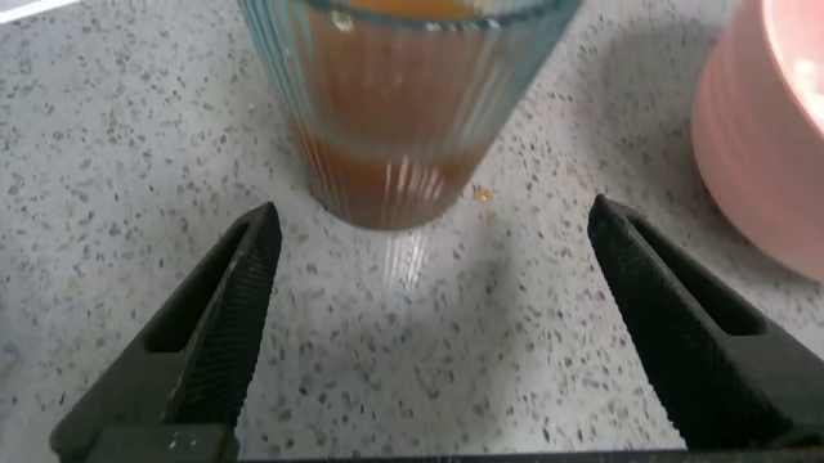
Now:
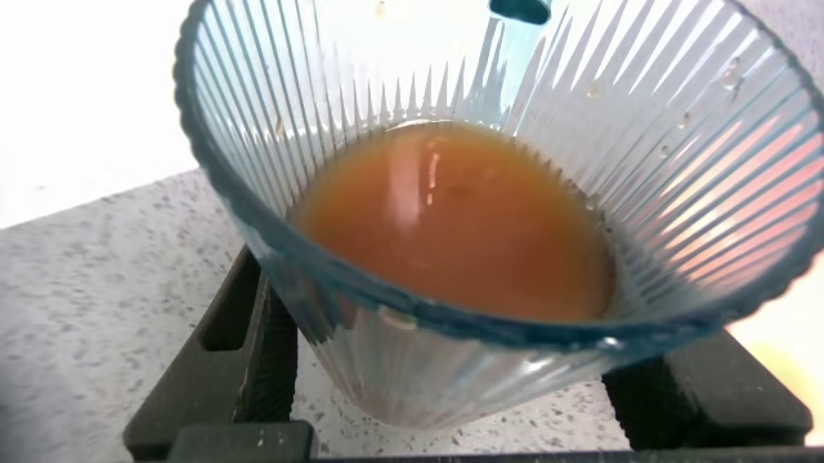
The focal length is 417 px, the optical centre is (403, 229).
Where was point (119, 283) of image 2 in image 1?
[50, 114]
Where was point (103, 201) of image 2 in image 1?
[14, 24]
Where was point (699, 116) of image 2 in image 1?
out of view
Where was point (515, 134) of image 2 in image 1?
out of view
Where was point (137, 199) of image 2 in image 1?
[58, 23]
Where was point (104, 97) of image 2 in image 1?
out of view
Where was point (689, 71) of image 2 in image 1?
out of view
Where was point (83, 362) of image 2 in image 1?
[18, 196]
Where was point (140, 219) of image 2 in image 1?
[67, 44]
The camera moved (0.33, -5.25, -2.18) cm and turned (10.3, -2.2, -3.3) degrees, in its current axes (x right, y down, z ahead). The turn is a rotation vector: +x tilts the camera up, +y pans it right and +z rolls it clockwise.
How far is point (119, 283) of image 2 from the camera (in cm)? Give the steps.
Same point in image 1: (50, 114)
Lens distortion: small
Without the rotation = (50, 114) rotated by (-10.3, 2.2, 3.3) degrees = (93, 176)
Shift in y = 176 − 283 = -107 px
Pixels from centre = 176 − 229 = -53 px
Depth = (focal length × move down − pixels from centre × move ahead) ÷ shift = (417 × (-5.25) − (-53) × (-2.18)) ÷ (-107) = (-2189.25 − 115.54) ÷ (-107) = -2304.79 ÷ (-107) = 21.5 cm
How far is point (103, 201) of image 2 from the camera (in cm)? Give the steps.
Same point in image 1: (14, 24)
Lens distortion: small
Without the rotation = (14, 24) rotated by (-10.3, 2.2, 3.3) degrees = (77, 96)
Shift in y = 96 − 201 = -105 px
Pixels from centre = 96 − 229 = -133 px
Depth = (focal length × move down − pixels from centre × move ahead) ÷ shift = (417 × (-5.25) − (-133) × (-2.18)) ÷ (-105) = (-2189.25 − 289.94) ÷ (-105) = -2479.19 ÷ (-105) = 23.6 cm
